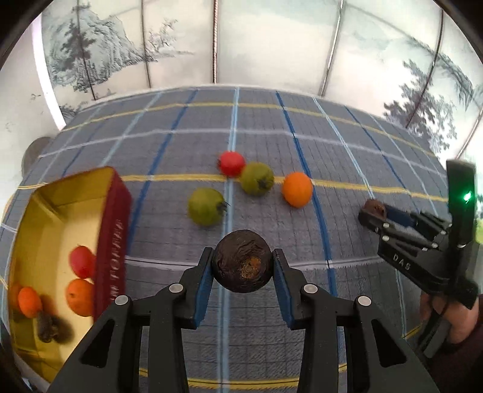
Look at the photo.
Prompt: If this photo were mirrored horizontally, which would appear on the left, the dark brown fruit @ column 374, row 206 or the dark wrinkled round fruit @ column 242, row 262?
A) the dark brown fruit
B) the dark wrinkled round fruit
Response: A

Prompt: Using column numbers that increase to the right, is the column of the dark brown fruit @ column 374, row 206 the bigger number compared with the orange fruit @ column 297, row 189?
A) yes
B) no
Response: A

